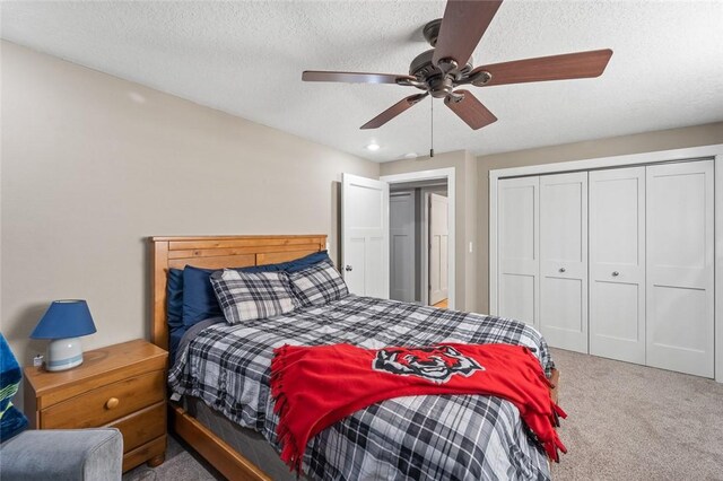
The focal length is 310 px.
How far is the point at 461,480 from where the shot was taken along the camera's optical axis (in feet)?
3.03

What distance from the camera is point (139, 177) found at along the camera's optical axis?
7.11 ft

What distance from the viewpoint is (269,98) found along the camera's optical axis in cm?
240

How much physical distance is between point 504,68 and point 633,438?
2.46 m

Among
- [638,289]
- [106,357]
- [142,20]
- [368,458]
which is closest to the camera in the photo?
[368,458]

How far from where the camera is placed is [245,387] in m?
1.57

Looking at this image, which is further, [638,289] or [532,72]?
[638,289]

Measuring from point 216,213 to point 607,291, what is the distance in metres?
4.02

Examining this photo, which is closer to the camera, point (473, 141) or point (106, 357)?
point (106, 357)

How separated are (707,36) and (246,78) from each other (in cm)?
262

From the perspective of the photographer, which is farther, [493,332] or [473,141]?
[473,141]

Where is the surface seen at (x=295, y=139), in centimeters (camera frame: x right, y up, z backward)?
(-70, 107, -331)

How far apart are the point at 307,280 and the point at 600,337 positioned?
3235 millimetres

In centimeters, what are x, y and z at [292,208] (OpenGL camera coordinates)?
(-73, 34, -329)

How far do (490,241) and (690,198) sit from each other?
6.05ft

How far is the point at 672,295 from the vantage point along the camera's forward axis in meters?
3.07

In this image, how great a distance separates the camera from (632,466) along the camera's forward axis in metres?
1.81

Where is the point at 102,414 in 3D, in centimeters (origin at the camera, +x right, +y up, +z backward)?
(-136, -92, -164)

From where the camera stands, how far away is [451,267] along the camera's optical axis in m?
3.87

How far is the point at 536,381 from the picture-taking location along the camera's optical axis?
1.42m

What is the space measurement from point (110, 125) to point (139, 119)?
0.62 feet

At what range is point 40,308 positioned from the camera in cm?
177

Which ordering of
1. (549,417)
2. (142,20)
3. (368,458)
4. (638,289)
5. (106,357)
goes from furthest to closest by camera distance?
(638,289), (106,357), (142,20), (549,417), (368,458)
